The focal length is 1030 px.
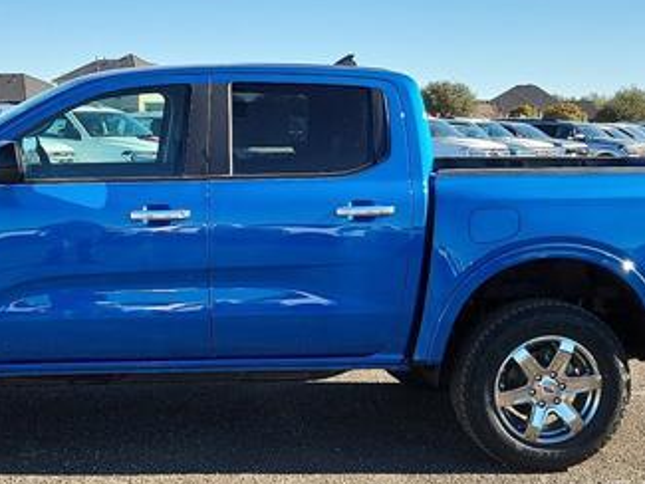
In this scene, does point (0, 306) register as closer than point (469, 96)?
Yes

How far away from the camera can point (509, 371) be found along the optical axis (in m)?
5.17

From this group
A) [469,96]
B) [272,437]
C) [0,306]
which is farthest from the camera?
[469,96]

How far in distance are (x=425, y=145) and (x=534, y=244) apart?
709 mm

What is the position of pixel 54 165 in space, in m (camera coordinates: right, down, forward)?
(-1.27, -0.37, 4.84)

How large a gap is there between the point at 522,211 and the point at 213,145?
1.51 meters

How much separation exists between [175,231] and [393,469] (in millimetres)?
1588

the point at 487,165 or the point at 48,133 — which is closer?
the point at 48,133

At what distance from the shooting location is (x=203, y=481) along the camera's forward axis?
15.8 ft

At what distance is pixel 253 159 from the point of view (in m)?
4.97

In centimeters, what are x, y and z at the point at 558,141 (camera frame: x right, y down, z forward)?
(657, -279, 3019)

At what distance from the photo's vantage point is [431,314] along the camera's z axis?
200 inches

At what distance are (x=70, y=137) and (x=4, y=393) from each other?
2079mm

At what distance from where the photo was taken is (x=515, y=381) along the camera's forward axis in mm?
5191

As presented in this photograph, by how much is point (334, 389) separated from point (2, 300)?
2.54 meters

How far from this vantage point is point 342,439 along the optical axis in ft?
18.1

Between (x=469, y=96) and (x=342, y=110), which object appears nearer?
(x=342, y=110)

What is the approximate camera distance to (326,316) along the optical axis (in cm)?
499

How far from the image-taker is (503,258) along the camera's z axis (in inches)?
200

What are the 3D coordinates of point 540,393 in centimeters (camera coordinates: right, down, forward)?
(105, 74, 516)

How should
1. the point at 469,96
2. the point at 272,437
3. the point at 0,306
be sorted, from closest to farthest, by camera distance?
1. the point at 0,306
2. the point at 272,437
3. the point at 469,96

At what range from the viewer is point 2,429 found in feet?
17.8

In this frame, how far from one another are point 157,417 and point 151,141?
65.8 inches
